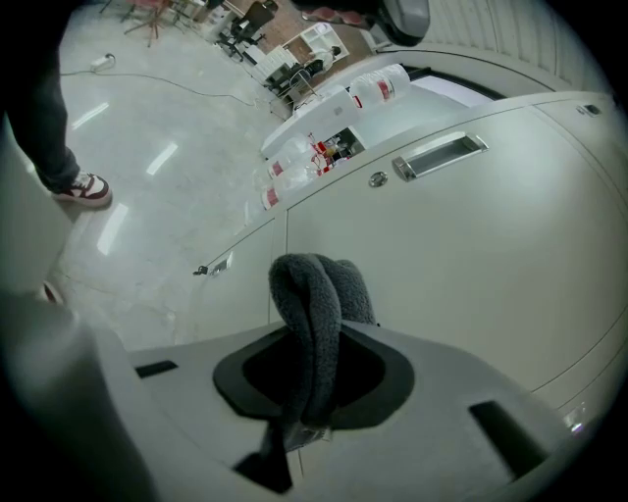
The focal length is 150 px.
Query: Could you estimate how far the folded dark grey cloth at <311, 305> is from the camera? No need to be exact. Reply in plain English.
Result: In this image, the depth of the folded dark grey cloth at <311, 305> is roughly 9 cm.
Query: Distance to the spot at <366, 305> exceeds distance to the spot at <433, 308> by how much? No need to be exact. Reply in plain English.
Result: Along the optical axis, the spot at <366, 305> is offset behind the spot at <433, 308> by 3 cm.
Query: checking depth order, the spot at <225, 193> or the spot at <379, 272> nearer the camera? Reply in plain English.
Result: Of the spot at <225, 193> and the spot at <379, 272>, the lower depth value goes to the spot at <379, 272>.
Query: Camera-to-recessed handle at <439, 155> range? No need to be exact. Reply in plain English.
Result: Along the camera's viewing axis, the recessed handle at <439, 155> is 11 cm out.
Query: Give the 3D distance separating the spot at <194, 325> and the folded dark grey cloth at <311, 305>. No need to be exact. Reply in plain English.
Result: Straight-line distance, the spot at <194, 325> to the folded dark grey cloth at <311, 305>: 47 cm.
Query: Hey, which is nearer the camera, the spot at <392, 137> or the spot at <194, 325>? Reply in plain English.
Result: Comparing the spot at <392, 137> with the spot at <194, 325>, the nearer to the camera is the spot at <392, 137>.
